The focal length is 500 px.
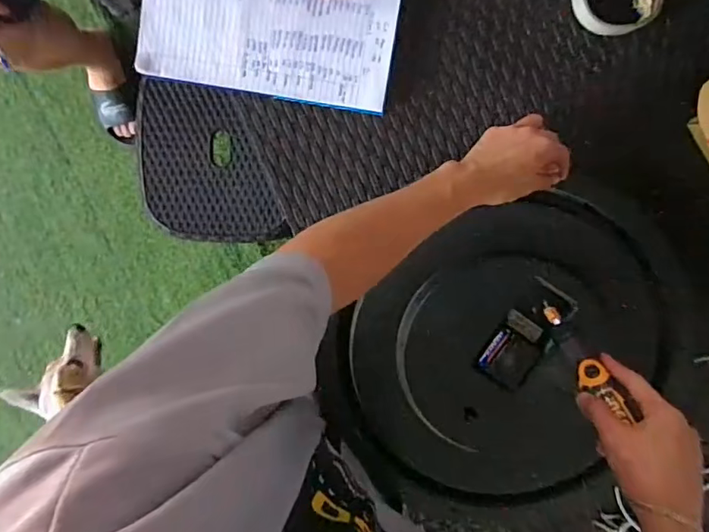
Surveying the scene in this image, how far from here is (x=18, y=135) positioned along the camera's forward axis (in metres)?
1.23

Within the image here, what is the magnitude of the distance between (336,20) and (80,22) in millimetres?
963

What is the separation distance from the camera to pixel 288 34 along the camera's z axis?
54.7 centimetres

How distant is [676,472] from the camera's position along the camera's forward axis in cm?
39.2

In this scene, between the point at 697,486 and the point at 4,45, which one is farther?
the point at 4,45

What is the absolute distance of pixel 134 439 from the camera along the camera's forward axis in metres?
0.19

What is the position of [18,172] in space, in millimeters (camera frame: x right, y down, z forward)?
(-836, -238, 1249)

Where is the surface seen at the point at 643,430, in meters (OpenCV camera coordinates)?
(0.236, 0.132, 0.413)

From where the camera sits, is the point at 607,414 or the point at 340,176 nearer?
the point at 607,414

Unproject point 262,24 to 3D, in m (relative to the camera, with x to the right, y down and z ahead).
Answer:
(-0.102, -0.272, 0.544)

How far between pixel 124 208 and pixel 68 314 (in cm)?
31.7

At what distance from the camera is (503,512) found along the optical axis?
66.5 cm

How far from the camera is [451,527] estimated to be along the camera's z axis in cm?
67.0

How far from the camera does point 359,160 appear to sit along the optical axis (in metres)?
0.59

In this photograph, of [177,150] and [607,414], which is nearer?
[607,414]

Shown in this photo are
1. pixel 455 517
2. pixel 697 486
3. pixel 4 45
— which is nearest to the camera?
pixel 697 486

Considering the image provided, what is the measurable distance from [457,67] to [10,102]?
116.9cm

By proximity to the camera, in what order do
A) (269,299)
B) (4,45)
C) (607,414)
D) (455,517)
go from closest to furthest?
(269,299)
(607,414)
(455,517)
(4,45)

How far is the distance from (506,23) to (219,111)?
0.48 m

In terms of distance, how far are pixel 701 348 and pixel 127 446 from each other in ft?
2.33

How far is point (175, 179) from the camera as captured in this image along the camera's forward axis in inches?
33.50

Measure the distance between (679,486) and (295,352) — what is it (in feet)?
1.02

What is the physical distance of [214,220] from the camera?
2.827ft
